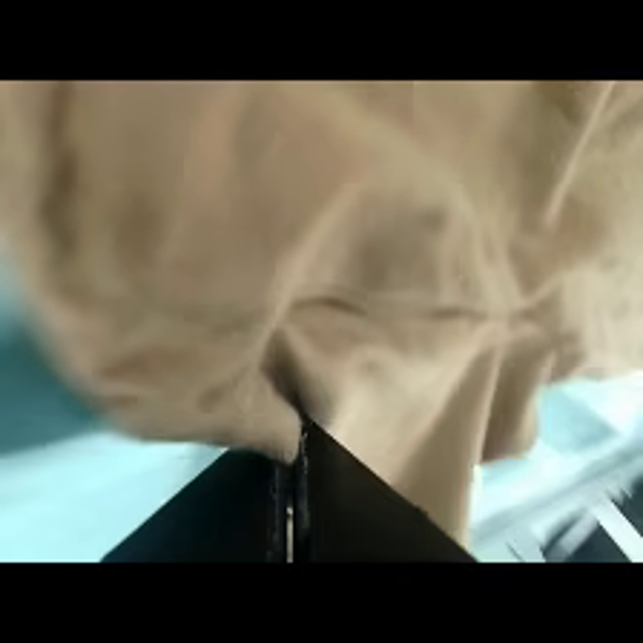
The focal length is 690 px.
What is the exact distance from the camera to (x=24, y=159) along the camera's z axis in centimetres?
9.1
